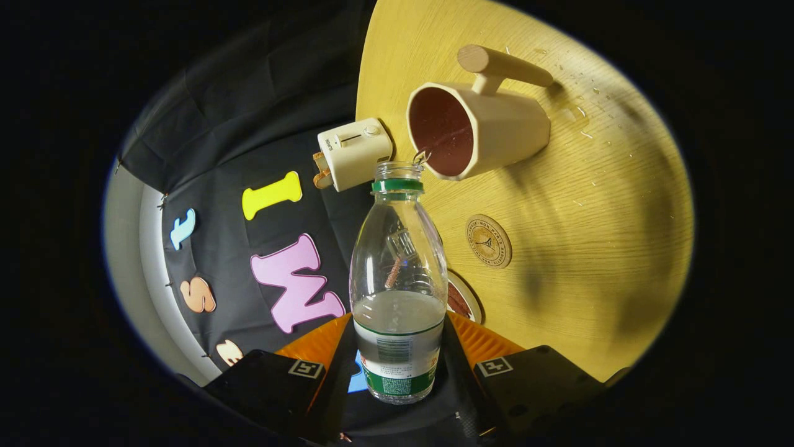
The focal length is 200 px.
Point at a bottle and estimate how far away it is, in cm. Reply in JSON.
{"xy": [398, 279], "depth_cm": 10.4}
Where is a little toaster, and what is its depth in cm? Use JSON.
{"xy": [352, 151], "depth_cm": 39.1}
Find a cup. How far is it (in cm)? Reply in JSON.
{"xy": [477, 129], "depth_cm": 9.1}
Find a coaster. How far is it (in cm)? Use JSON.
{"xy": [489, 240], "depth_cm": 29.2}
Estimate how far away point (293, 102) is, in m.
0.651
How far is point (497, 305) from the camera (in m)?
0.340
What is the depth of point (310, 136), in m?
0.812
